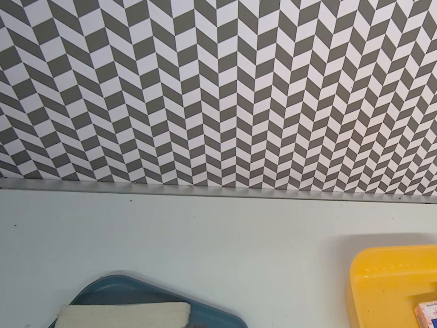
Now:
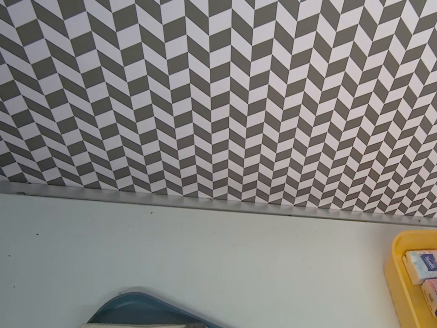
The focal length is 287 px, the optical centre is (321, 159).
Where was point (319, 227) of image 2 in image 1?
[300, 209]
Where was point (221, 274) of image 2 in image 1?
[203, 255]
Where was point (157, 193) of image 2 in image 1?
[136, 182]
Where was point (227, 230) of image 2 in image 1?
[208, 213]
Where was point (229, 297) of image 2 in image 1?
[211, 276]
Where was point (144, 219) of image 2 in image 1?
[124, 206]
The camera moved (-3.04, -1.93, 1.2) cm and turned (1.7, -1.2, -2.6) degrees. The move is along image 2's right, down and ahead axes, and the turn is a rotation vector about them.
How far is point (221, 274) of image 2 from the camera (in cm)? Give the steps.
In image 1: (203, 255)
Lens distortion: small, but non-square pixels can throw off triangulation
Estimated depth: about 43.5 cm
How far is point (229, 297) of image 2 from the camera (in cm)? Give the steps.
In image 1: (211, 276)
Lens distortion: small, but non-square pixels can throw off triangulation
Estimated depth: about 41.7 cm
